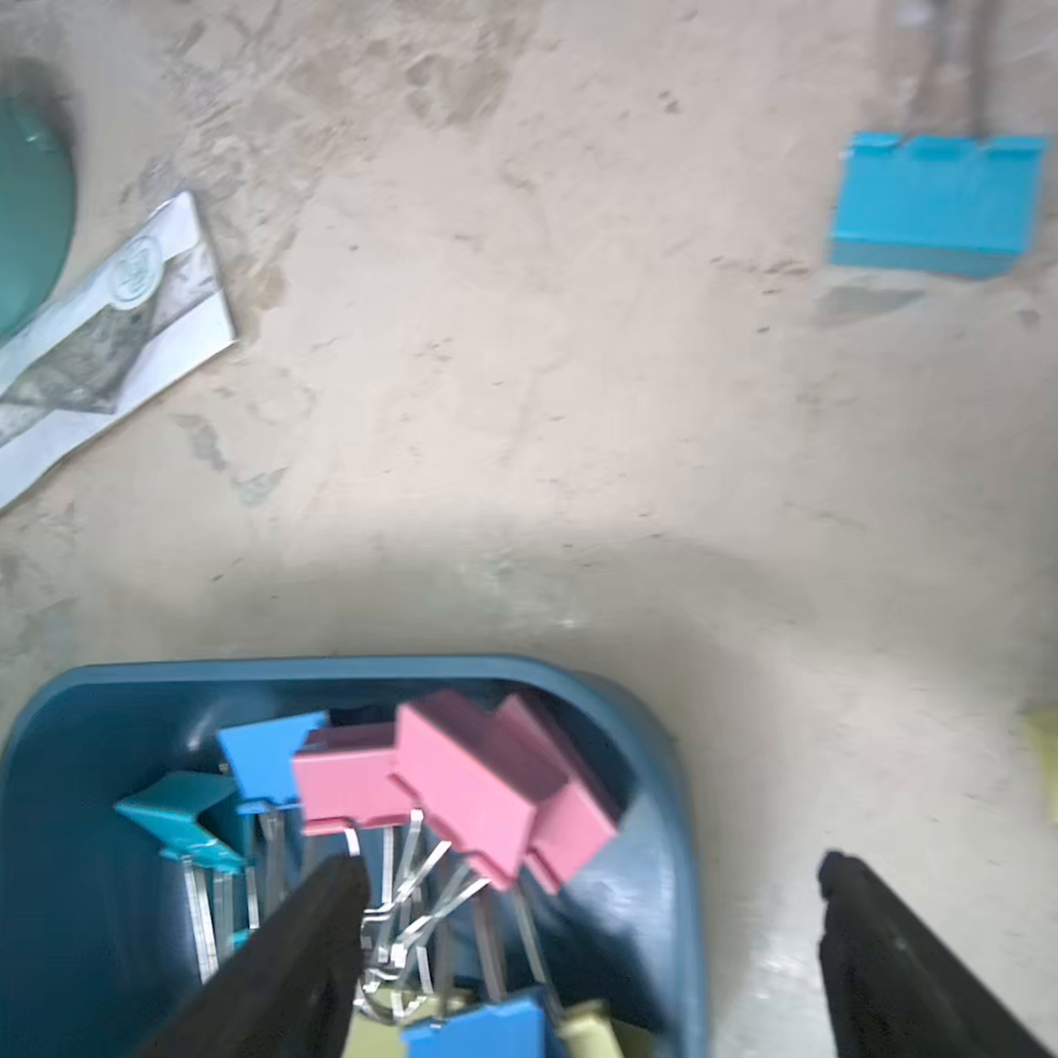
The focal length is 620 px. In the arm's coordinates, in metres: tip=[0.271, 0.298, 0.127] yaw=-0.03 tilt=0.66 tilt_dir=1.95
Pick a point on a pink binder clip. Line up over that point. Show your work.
Pink binder clip: pixel (483, 782)
Where the gripper would land: (696, 759)
Offset right in the picture ≈ -0.057 m
Offset up in the picture ≈ -0.003 m
Picture right, in the arm's axes = (cos(yaw), sin(yaw)) = (cos(-0.03), sin(-0.03)) = (1.000, -0.030)
Picture up, in the arm's axes = (-sin(yaw), cos(yaw)) = (0.030, 1.000)
Move = offset right * picture right + offset up * picture up = -0.057 * (1.000, -0.030) + (-0.003) * (0.030, 1.000) = (-0.057, -0.001) m
Target = tip + move = (0.271, 0.298) + (-0.057, -0.001) = (0.214, 0.297) m
Distance to move = sqrt((-0.057)^2 + (-0.001)^2) = 0.057 m
Lined up before the move (within 0.02 m)? 0.057 >= 0.02, so no
